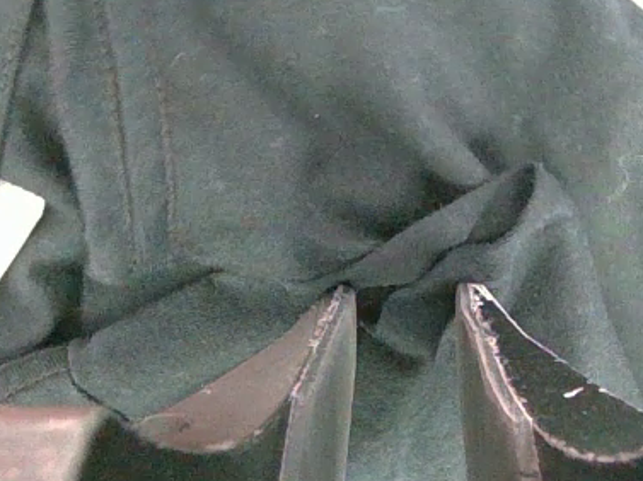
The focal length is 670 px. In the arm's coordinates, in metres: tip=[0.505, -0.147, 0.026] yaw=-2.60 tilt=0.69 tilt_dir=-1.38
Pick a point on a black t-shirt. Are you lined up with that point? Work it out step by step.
Black t-shirt: pixel (359, 57)
Spot straight below the gripper: (403, 296)
Error right in the image ≈ -0.011 m
Error up in the image ≈ 0.052 m
Image right, in the arm's axes = (cos(yaw), sin(yaw)) = (cos(-2.60), sin(-2.60)) = (-0.857, -0.516)
Image up, in the arm's axes = (-sin(yaw), cos(yaw)) = (0.516, -0.857)
Move = error right × image right + error up × image up = -0.011 × (-0.857, -0.516) + 0.052 × (0.516, -0.857) = (0.036, -0.039) m
New position = tip + move = (0.505, -0.147) + (0.036, -0.039) = (0.541, -0.186) m
Distance to move = √(0.036² + (-0.039)²) = 0.053 m
Lined up (within 0.02 m)? 0.053 ≥ 0.02, so no
